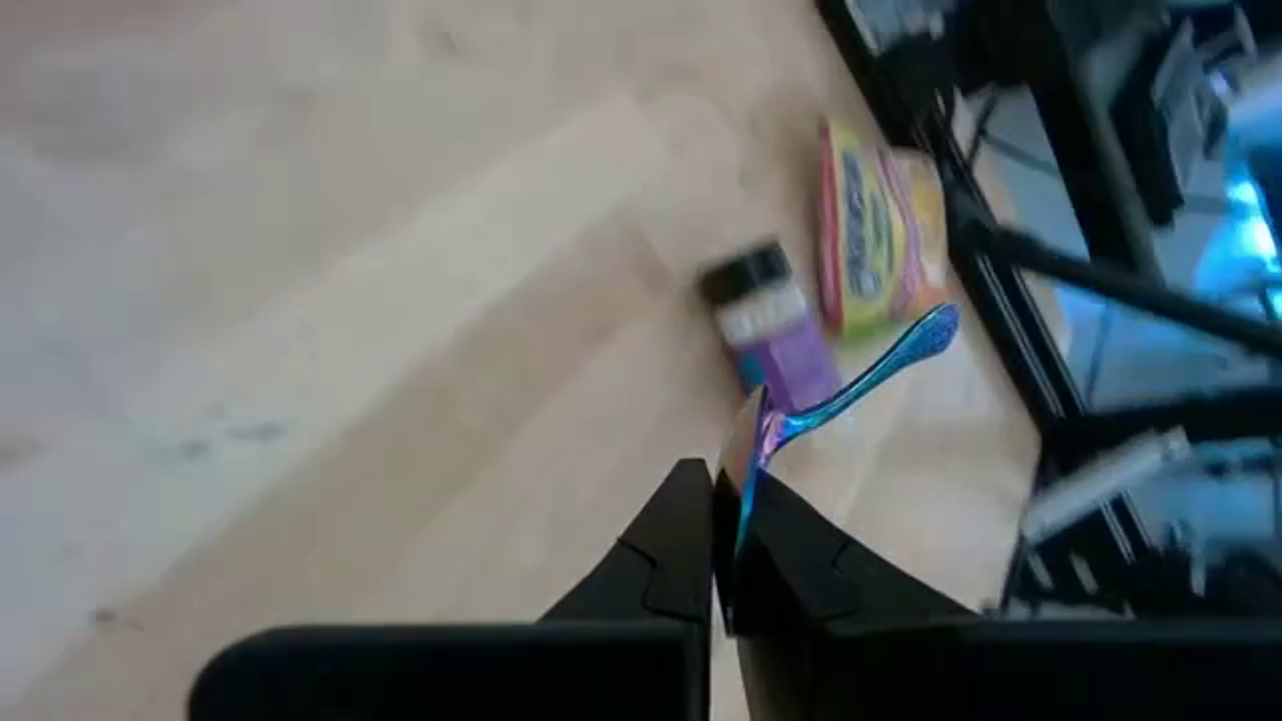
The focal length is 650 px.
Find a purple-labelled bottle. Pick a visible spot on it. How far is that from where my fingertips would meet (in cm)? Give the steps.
Where the fingertips would meet: pixel (706, 480), depth ≈ 11.0 cm
Purple-labelled bottle: pixel (768, 323), depth ≈ 32.7 cm
Forward = object depth - fingertip depth = 32.7 - 11.0 = 21.7 cm
Right of the fingertips ≈ 5.1 cm
Down from the fingertips ≈ -4.1 cm
Distance = √(forward² + right² + down²) = √(21.7² + 5.1² + (-4.1)²) = 22.7 cm
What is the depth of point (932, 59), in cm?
48.5
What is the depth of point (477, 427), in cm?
26.0
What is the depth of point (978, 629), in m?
0.04
